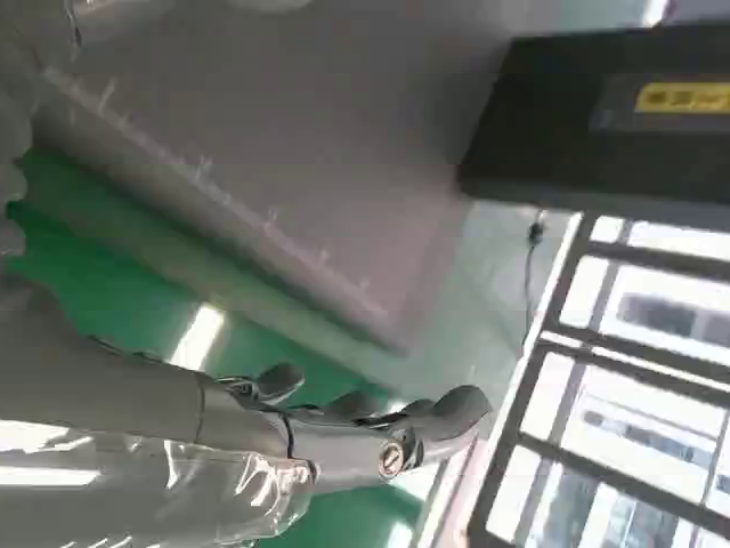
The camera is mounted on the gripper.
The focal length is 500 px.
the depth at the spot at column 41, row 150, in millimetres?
About 172mm

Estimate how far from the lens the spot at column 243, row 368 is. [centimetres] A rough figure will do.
About 29cm

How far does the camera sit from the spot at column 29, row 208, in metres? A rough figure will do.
About 0.17m

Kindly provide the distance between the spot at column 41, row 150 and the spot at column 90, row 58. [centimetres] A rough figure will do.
About 4cm

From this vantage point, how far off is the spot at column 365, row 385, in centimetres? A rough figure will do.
About 41cm

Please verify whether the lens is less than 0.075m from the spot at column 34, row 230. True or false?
False

